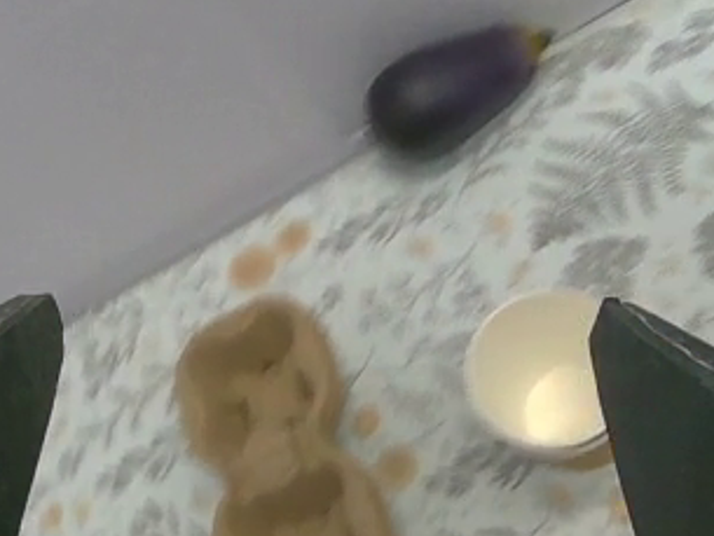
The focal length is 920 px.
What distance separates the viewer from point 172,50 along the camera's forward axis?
1.998ft

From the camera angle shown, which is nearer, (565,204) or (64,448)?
(565,204)

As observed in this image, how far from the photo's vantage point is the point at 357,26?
0.65 metres

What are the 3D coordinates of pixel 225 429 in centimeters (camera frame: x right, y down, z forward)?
(-8.6, 10.5, 60.7)

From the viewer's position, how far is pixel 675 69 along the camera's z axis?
0.65 m

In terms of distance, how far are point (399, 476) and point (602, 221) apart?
8.56 inches

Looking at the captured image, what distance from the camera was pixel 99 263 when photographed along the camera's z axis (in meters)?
0.75

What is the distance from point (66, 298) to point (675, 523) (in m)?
0.70

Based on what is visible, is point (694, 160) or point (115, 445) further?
point (115, 445)

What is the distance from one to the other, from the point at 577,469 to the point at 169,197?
14.30 inches

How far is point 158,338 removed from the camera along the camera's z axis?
0.72 meters

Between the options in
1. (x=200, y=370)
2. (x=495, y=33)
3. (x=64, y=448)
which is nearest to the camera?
(x=200, y=370)

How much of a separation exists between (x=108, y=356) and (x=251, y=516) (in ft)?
0.73

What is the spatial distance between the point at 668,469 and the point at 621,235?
0.51 metres

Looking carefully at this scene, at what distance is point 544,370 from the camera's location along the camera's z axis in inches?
19.23

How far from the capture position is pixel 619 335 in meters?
0.14

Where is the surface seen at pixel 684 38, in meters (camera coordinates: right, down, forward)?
(0.238, -0.167, 0.662)

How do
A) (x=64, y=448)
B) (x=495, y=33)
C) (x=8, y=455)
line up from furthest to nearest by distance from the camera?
(x=64, y=448) > (x=495, y=33) > (x=8, y=455)

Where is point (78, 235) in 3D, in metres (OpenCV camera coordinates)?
(-0.218, -0.026, 0.714)

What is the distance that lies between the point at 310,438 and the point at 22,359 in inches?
17.33

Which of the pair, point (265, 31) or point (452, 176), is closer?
point (265, 31)

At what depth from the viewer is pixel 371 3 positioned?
0.63 meters

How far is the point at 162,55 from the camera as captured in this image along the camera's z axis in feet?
2.00
